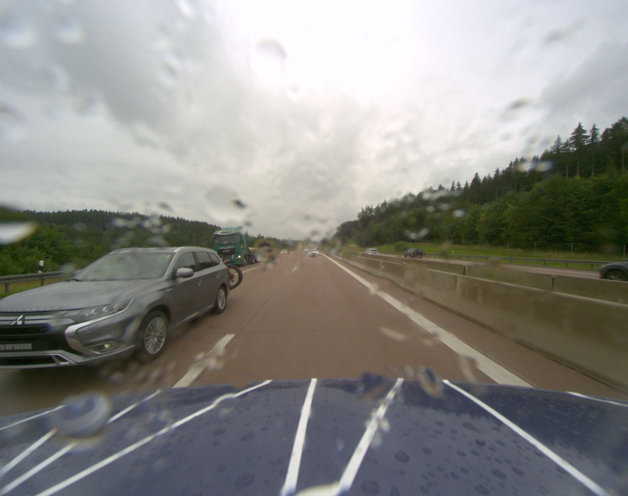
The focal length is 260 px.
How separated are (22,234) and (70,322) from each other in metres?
38.9

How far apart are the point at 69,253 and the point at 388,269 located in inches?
1541

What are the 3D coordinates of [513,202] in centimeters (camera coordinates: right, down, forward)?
(3720, -849, 4781)

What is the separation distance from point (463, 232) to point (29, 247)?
69.6 m

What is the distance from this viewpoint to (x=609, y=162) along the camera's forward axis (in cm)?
3377

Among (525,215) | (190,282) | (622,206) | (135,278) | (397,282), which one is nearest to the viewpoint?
(190,282)

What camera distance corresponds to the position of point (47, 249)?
29.1 metres

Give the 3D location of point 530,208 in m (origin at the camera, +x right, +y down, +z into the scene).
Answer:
(33.72, -6.10, 40.01)

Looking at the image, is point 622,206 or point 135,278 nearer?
point 135,278

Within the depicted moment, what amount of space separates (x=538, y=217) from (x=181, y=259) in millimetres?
49518

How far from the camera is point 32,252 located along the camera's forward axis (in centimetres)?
2537

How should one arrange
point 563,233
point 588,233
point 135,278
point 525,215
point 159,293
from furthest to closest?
point 525,215 > point 563,233 > point 588,233 > point 135,278 > point 159,293

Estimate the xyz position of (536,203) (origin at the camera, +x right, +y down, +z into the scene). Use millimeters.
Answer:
(33906, -6824, 39187)

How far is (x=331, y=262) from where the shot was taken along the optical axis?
87.0 feet

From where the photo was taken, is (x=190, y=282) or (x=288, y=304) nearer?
(x=190, y=282)

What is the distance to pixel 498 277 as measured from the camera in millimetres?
7610

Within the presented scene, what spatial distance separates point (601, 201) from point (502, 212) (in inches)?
662

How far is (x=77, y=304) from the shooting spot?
11.0ft

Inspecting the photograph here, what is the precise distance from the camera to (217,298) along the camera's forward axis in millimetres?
6163

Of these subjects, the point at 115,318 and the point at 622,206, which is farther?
the point at 622,206

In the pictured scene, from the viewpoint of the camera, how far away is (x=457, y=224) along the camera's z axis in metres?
63.5

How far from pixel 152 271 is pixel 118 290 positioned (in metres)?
1.47

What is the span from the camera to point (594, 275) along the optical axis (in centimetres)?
1608
